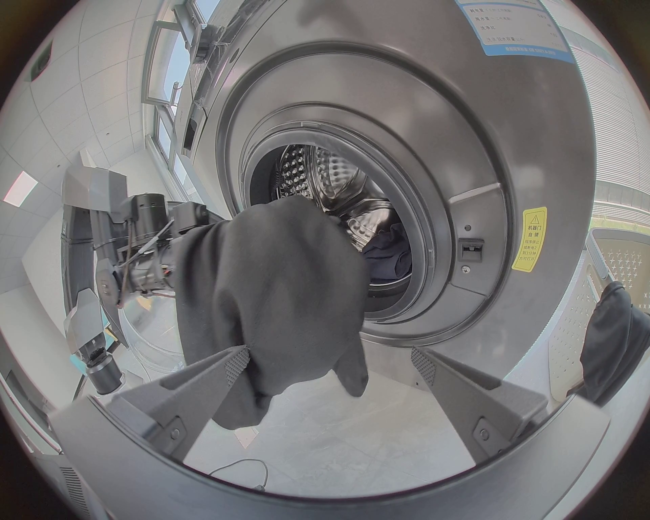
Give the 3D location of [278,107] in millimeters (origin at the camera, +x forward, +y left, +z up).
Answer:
(141, 48, 155)

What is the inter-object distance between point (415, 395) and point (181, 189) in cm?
423.6

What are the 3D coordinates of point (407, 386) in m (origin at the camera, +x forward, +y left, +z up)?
(0.401, -0.228, -0.359)

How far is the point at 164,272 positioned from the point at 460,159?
280mm

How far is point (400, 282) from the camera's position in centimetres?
28.6

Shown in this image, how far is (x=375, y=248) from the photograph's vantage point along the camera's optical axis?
1.373 ft

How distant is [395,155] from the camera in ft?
0.38

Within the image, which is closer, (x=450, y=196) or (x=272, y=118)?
(x=450, y=196)

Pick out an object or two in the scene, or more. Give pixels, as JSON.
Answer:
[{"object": "hanging garment", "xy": [272, 284]}]

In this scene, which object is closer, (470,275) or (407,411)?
(470,275)

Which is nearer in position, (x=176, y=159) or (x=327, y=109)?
(x=327, y=109)

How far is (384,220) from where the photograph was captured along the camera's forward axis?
47.9 centimetres

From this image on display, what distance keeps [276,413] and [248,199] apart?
64.9cm

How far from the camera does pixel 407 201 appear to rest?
0.432 feet

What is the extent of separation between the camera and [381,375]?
0.46 meters

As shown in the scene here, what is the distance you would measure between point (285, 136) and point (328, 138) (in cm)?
5.3

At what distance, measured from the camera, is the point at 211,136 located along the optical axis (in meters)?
0.22

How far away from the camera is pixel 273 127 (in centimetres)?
15.8
